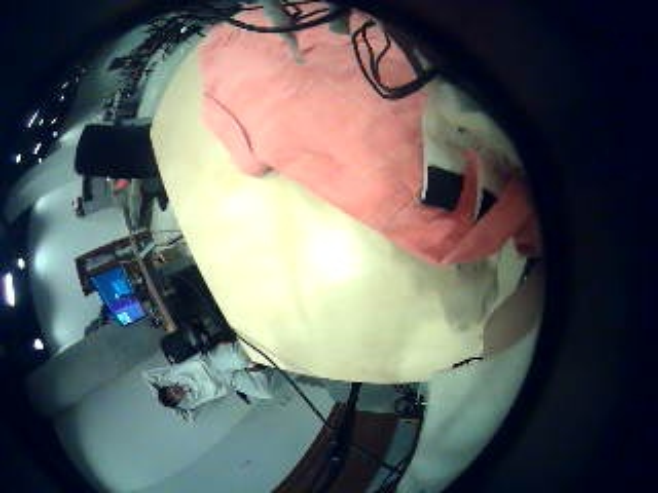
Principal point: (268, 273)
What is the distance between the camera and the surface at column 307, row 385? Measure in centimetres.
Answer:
147.6
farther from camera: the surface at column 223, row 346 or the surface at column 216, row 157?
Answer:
surface at column 223, row 346
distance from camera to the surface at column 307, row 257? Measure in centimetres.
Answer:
16.1
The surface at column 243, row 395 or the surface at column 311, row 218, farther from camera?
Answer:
surface at column 243, row 395
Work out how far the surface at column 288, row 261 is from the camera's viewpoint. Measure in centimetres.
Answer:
17.9
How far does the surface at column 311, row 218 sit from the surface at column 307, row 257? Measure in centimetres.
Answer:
4.2
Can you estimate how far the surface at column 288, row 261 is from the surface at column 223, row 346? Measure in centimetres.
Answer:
109.6
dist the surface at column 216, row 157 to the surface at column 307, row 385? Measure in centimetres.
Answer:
200.5
